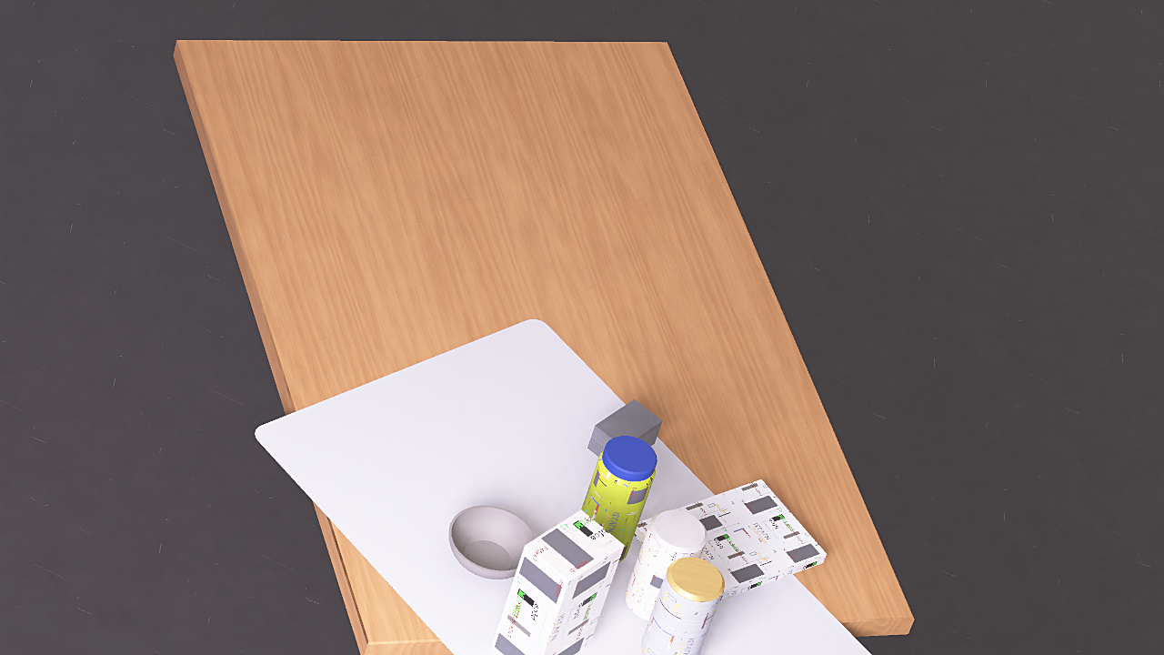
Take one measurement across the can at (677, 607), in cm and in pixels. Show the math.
True size ≈ 6.5 cm
Edge pixels: (655, 600), (711, 620)
Size in pixels = √((711 - 655)² + (620 - 600)²) = 59 px
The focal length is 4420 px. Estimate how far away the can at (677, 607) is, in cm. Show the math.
Depth = focal length · true size / size in pixels = 4420 · 6.5 / 59 = 486.9 cm
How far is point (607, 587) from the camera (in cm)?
483.0
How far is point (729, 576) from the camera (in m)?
5.007
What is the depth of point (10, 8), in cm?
688.6
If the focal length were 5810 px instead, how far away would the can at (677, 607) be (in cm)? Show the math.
Depth = focal length · true size / size in pixels = 5810 · 6.5 / 59 = 640.1 cm
